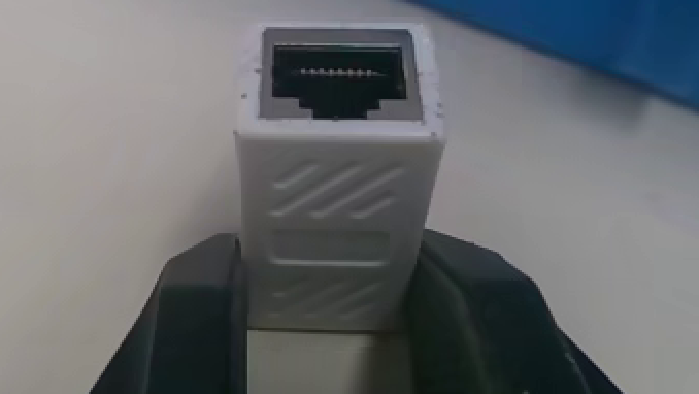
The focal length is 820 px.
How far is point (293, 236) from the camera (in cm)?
8.8
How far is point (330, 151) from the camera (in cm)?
8.0
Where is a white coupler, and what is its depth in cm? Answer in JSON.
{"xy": [335, 174], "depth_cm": 8.1}
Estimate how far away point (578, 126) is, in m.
0.13
